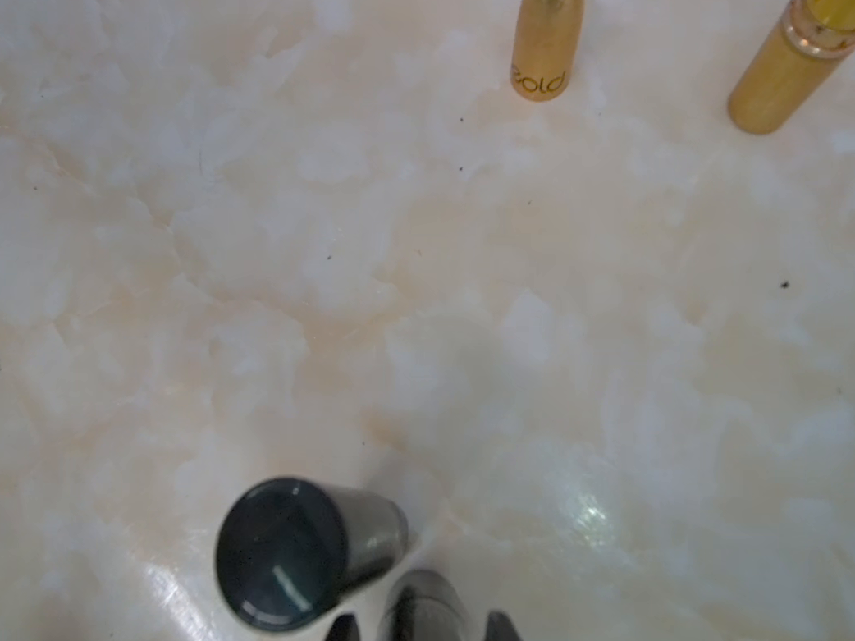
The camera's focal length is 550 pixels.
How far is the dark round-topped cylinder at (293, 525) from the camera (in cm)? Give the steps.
Real span ~ 2.0 cm
Opposite edges: (264, 481), (342, 599)
Apparent span = sqrt((342 - 264)**2 + (599 - 481)**2) = 141 px
Distance from the camera = focal length * real span / apparent span = 550 * 2.0 / 141 = 7.8 cm
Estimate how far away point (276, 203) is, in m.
0.176
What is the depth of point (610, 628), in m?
0.141
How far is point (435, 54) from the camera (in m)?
0.183
